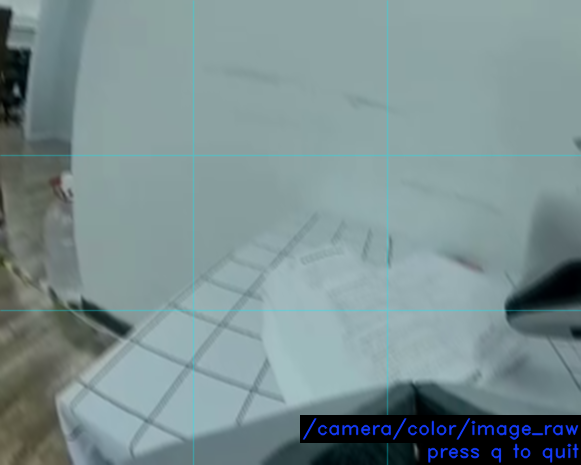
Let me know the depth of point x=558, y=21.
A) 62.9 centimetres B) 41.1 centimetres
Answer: B)
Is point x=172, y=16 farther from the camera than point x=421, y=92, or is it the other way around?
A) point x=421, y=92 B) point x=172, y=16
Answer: B)
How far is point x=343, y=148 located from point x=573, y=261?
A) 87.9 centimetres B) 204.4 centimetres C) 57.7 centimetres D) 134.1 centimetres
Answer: C)
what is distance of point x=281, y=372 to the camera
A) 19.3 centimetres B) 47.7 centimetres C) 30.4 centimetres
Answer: C)
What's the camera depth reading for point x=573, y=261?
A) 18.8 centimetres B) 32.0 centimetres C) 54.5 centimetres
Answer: A)
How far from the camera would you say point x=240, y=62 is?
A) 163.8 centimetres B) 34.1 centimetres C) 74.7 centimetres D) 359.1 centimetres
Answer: C)
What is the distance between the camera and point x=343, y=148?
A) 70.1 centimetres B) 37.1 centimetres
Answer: A)
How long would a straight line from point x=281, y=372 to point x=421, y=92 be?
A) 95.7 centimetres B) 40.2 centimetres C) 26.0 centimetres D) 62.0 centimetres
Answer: D)
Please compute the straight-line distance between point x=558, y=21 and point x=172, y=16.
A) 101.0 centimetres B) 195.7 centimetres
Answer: A)
